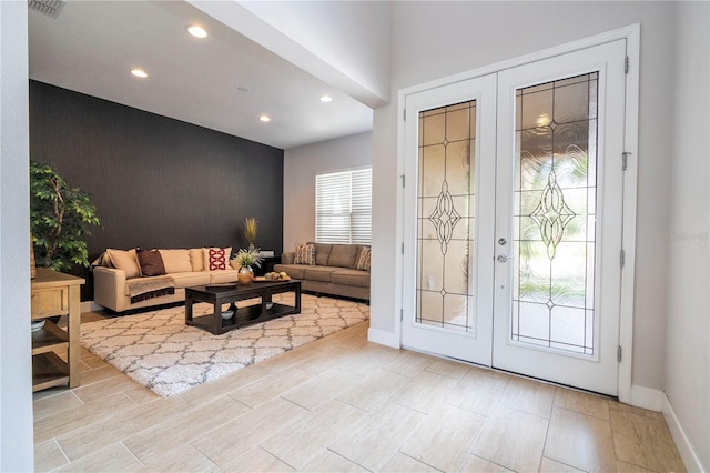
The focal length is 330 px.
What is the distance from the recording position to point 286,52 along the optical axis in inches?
92.6

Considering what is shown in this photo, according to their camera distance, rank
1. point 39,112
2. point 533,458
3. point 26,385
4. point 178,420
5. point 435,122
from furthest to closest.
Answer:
point 39,112 → point 435,122 → point 178,420 → point 533,458 → point 26,385

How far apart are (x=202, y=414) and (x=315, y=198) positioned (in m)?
5.35

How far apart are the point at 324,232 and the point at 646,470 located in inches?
230

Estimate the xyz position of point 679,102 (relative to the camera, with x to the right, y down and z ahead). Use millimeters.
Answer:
(1893, -780, 1928)

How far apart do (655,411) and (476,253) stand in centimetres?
147

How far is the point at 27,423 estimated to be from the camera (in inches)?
39.9

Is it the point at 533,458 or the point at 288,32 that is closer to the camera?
the point at 533,458

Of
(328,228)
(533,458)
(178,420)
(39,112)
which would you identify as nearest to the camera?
(533,458)

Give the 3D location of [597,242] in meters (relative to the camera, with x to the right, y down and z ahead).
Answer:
(1.67, 0.04, 2.28)

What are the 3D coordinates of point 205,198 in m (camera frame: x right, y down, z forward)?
(-2.73, -0.70, 6.05)

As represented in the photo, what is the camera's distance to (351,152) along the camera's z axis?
6.51m

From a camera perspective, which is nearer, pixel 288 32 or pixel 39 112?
pixel 288 32

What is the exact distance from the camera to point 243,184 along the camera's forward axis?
21.9ft

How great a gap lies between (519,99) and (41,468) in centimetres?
366

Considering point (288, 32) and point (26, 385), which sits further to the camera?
point (288, 32)

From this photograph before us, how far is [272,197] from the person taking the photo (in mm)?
7309

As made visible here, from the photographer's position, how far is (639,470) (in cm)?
158

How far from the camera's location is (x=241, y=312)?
4152 millimetres

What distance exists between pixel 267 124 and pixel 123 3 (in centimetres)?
311

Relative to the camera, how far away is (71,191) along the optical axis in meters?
3.72

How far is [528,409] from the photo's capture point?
212cm

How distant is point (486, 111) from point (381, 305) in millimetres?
2010
